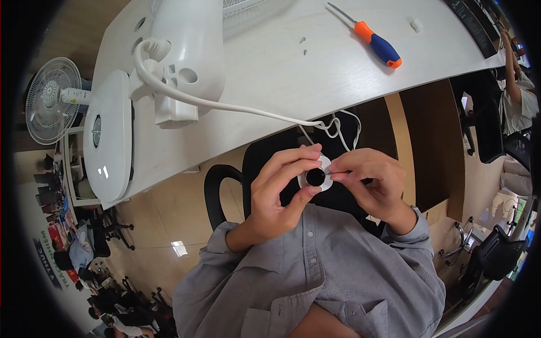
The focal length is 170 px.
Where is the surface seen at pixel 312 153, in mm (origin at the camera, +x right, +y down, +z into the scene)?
(40, -4, 205)

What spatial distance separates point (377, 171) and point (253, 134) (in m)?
0.195

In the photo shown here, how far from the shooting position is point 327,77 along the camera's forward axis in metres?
0.256

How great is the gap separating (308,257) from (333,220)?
0.114 meters

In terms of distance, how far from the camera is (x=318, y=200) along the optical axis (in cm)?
49.4

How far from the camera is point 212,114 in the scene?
282 mm

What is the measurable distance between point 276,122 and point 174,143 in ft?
0.662

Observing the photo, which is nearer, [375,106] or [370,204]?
[370,204]

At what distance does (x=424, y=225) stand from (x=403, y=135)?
11.81 inches

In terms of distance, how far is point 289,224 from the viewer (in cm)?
20.9

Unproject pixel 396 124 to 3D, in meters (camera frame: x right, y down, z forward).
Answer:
(0.362, -0.099, 0.439)

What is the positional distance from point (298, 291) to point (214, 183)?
15.76 inches

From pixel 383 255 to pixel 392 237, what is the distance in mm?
121

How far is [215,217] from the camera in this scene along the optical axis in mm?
494

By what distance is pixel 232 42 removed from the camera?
27.2 centimetres

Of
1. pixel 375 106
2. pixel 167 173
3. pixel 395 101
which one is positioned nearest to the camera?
pixel 167 173

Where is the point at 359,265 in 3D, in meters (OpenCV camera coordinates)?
(0.141, 0.190, 0.235)

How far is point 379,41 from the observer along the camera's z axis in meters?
0.211

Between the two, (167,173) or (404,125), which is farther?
(404,125)

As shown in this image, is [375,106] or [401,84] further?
[375,106]

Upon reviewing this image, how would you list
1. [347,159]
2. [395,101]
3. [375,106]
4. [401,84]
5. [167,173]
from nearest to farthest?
[347,159] < [401,84] < [167,173] < [395,101] < [375,106]

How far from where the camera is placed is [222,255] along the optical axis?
28.8 cm

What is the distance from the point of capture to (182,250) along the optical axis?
119.5 cm
